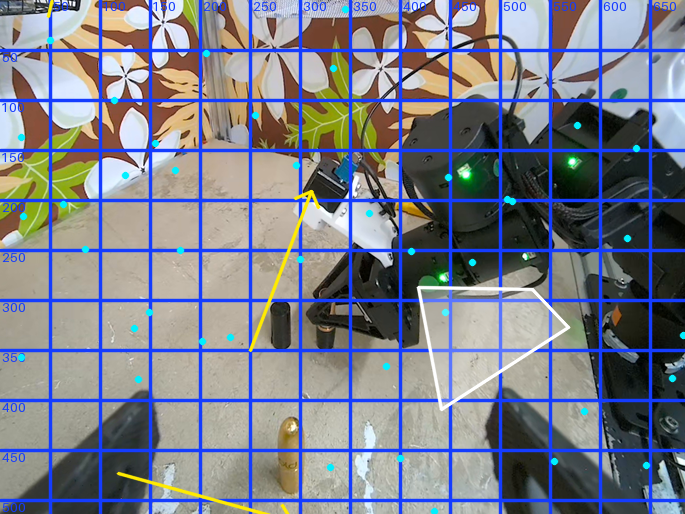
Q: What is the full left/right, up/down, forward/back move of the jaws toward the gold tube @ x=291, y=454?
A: Go 1.0 in to the left, 6.5 in down and 3.4 in forward.
